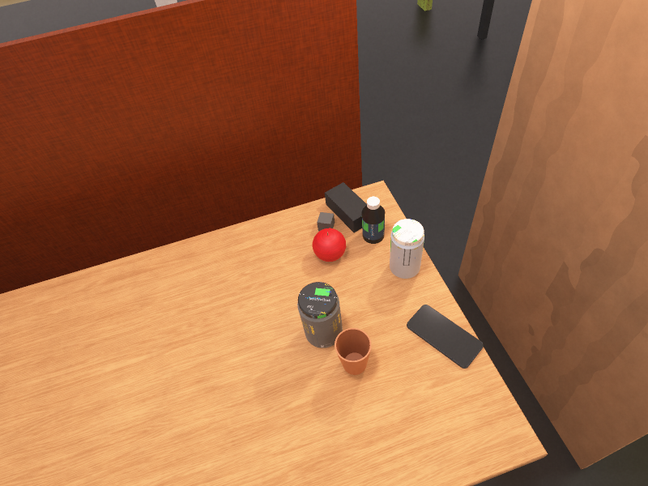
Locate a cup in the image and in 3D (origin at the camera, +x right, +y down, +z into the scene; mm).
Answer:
(353, 350), at (62, 224, 906)

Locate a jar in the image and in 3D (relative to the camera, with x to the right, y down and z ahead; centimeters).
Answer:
[320, 313], at (-0.7, 13.4, 82.0)

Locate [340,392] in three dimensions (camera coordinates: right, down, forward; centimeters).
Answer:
(3.3, 29.8, 86.8)

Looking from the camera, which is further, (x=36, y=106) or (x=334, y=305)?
(x=36, y=106)

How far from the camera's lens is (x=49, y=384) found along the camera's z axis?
937mm

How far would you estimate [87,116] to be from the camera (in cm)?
104.6

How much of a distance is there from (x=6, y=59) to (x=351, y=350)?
94.2 cm

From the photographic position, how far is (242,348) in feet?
3.10

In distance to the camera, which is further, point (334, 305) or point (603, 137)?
point (603, 137)

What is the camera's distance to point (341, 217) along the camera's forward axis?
1.14 meters

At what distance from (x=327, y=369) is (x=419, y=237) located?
1.098 feet

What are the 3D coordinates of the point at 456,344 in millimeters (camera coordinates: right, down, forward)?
(274, 210, 899)

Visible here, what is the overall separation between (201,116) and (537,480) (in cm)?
145.5

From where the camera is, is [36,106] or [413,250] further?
[36,106]

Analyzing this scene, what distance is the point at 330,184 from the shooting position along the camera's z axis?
4.815ft

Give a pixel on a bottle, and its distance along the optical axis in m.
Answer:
(373, 221), 1.023 m

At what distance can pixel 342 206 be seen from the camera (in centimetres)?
111.4

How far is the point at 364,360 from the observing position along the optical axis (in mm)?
829

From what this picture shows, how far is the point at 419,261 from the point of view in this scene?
3.223 ft

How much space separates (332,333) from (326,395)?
123 mm
